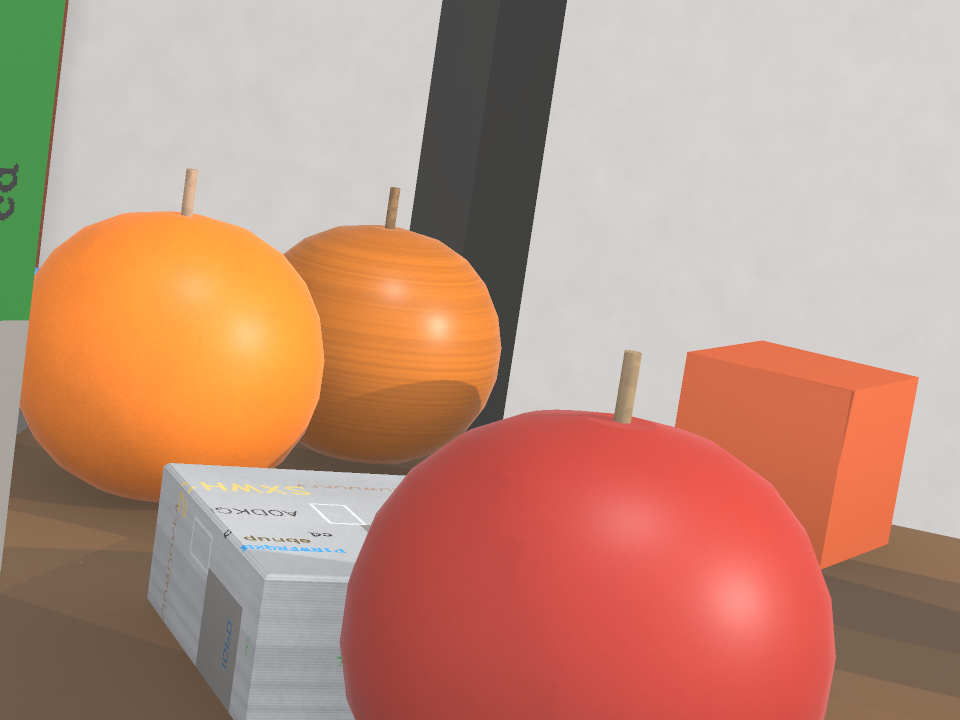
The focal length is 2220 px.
Query: How far away from the viewer does the cube at x=808, y=434 sit, in m?
Result: 0.516 meters
Query: Estimate the distance between the camera and point x=917, y=67. I need it in m.
Result: 3.200 meters
Query: distance camera point x=264, y=459
I need it in m.
Result: 0.477 meters
Query: Judging from the image, how far is point x=757, y=70 from the cube at x=808, y=434, in m?
Result: 2.763 meters
Query: Pick the nearer of point x=757, y=70 and point x=416, y=391.
Result: point x=416, y=391
Query: i need the depth for point x=364, y=305
I need it in m.
Result: 0.526 meters
